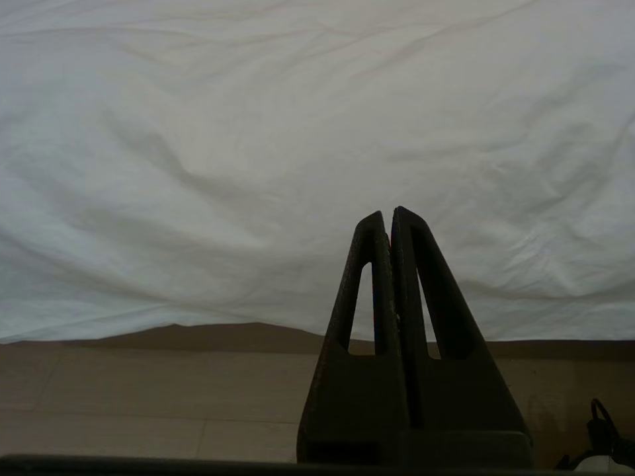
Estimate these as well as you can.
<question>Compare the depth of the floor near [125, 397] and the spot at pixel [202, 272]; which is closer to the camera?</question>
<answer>the spot at pixel [202, 272]</answer>
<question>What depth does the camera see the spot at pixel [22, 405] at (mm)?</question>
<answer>approximately 827mm</answer>
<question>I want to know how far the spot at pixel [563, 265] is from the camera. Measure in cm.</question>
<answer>approximately 33.4cm</answer>
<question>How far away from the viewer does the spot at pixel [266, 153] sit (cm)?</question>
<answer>approximately 33.0cm</answer>
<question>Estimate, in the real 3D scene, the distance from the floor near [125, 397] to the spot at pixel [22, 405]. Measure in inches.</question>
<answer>approximately 7.7in</answer>
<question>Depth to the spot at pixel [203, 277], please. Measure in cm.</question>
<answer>approximately 37.2cm</answer>
